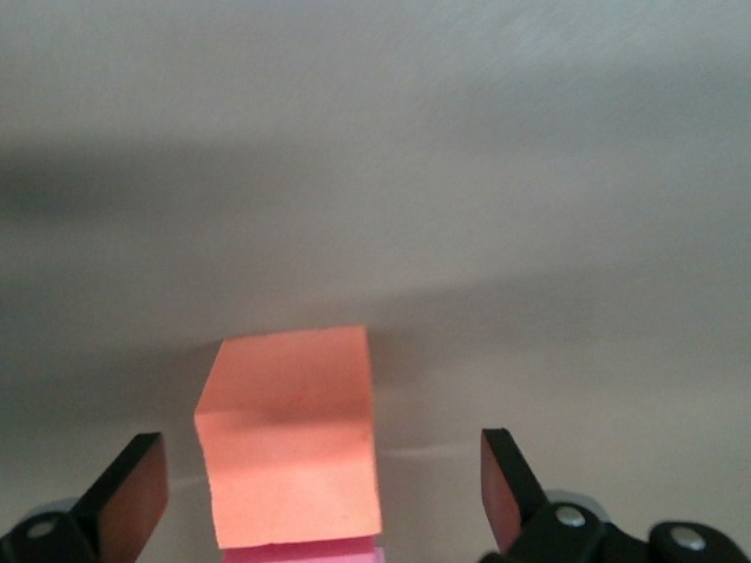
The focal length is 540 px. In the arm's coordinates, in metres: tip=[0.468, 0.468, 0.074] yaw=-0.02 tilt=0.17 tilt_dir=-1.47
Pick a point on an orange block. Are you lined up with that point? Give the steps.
Orange block: at (285, 407)
Going straight down, the gripper lands at: (329, 380)
Offset right in the picture ≈ -0.015 m
Offset up in the picture ≈ -0.004 m
Picture right, in the arm's axes = (cos(yaw), sin(yaw)) = (cos(-0.02), sin(-0.02)) = (1.000, -0.020)
Picture up, in the arm's axes = (-sin(yaw), cos(yaw)) = (0.020, 1.000)
Move = offset right · picture right + offset up · picture up = -0.015 · (1.000, -0.020) + (-0.004) · (0.020, 1.000) = (-0.015, -0.004) m
Goal = tip + move = (0.468, 0.468) + (-0.015, -0.004) = (0.453, 0.464) m
Distance to move = √((-0.015)² + (-0.004)²) = 0.016 m
Lined up (within 0.02 m)? 0.016 < 0.02, so yes
